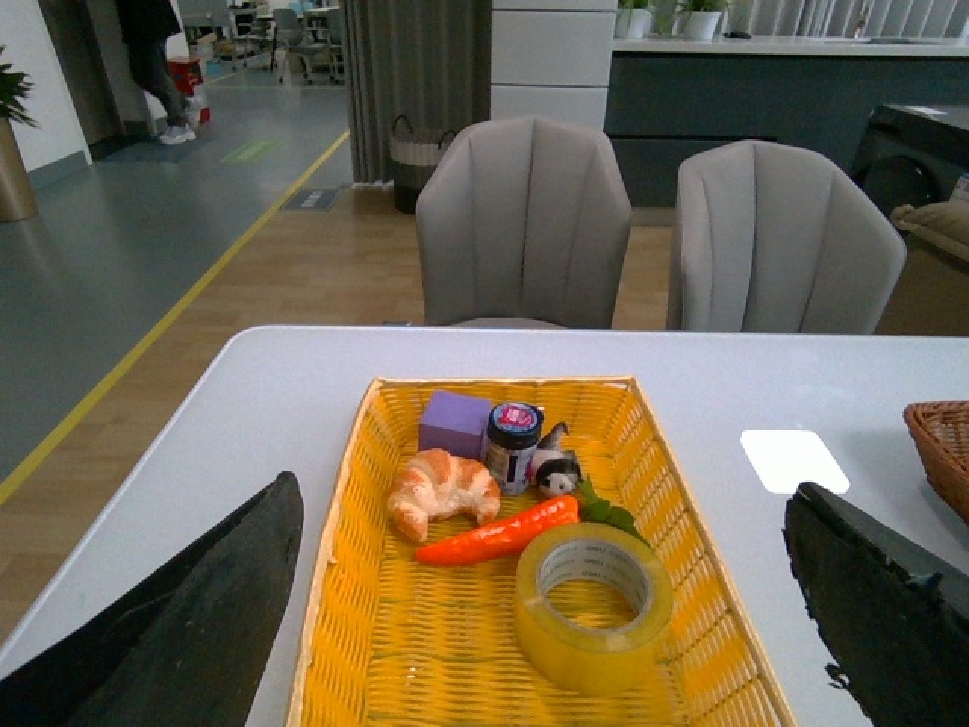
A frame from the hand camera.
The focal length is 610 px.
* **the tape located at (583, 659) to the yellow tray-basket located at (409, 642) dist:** 4.9 inches
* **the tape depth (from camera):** 15.1 inches
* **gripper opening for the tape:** 4.1 inches
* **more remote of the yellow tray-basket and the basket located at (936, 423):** the basket
